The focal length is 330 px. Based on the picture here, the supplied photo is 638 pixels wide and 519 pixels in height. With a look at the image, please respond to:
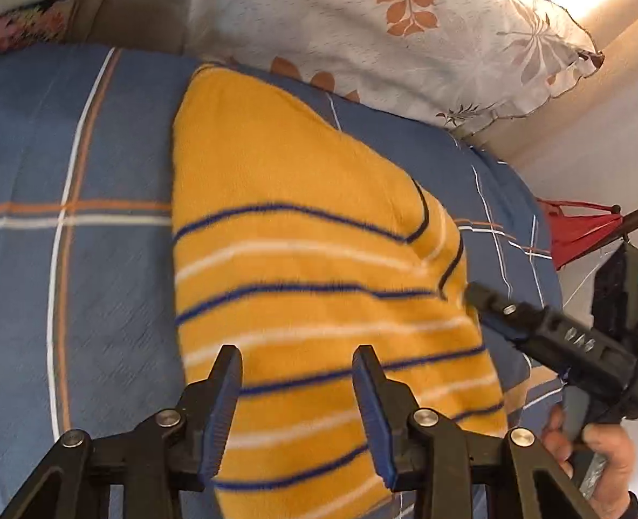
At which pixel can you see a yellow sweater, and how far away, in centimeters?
(301,282), 16.0 centimeters

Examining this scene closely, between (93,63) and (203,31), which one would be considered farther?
(203,31)

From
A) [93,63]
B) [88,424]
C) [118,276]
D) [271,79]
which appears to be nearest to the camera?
[88,424]

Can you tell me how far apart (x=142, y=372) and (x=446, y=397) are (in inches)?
6.66

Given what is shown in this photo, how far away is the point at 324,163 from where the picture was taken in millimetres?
194

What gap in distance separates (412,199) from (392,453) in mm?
183

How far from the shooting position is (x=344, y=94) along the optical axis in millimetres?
327

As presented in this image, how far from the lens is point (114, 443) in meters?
0.06

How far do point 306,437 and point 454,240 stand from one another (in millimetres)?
170

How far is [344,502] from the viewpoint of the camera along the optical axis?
128 millimetres

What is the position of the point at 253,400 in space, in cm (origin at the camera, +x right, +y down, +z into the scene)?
(-2.8, 6.2, 13.4)

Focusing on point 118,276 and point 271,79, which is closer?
point 118,276

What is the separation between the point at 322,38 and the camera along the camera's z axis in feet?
0.82

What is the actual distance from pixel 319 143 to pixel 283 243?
77mm

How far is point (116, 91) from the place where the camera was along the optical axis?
185 millimetres

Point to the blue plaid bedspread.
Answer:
(4, 282)

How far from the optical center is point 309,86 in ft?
1.01

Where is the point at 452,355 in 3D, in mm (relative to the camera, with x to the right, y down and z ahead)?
(82, 58, 186)

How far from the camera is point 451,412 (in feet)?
0.56
